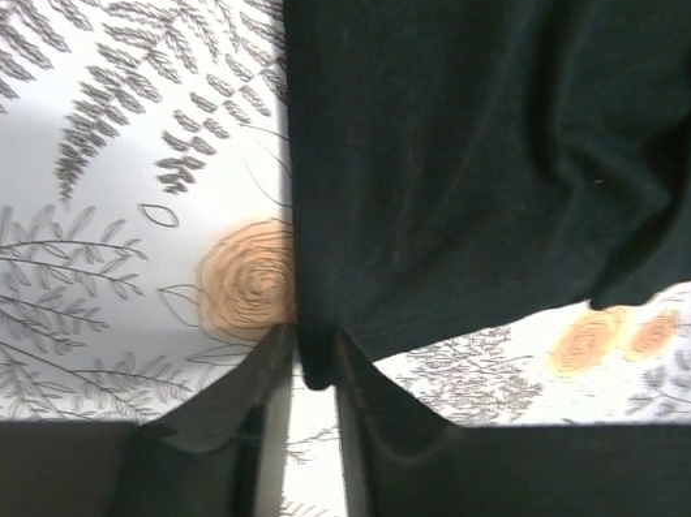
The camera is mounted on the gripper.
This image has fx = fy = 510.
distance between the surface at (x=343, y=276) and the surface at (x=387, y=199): 2.4 cm
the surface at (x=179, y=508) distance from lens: 4.2 cm
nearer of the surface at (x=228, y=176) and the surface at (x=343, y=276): the surface at (x=228, y=176)
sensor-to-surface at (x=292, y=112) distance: 11.6 cm
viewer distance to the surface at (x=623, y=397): 25.8 cm
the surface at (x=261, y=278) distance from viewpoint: 13.6 cm
